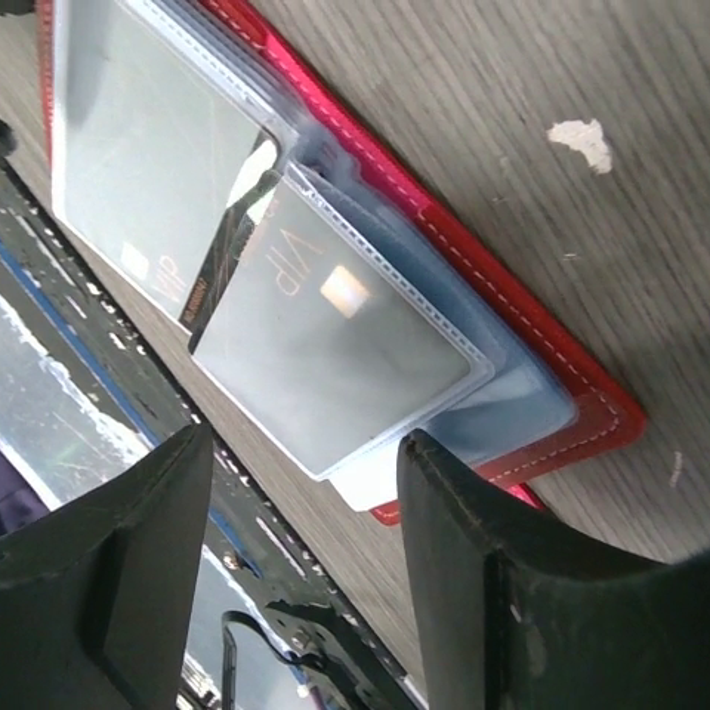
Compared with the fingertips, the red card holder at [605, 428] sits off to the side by 0.057 meters right.
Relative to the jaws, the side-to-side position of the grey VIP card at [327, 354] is 0.006 meters right.
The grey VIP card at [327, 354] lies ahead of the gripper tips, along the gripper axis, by 0.011 meters.
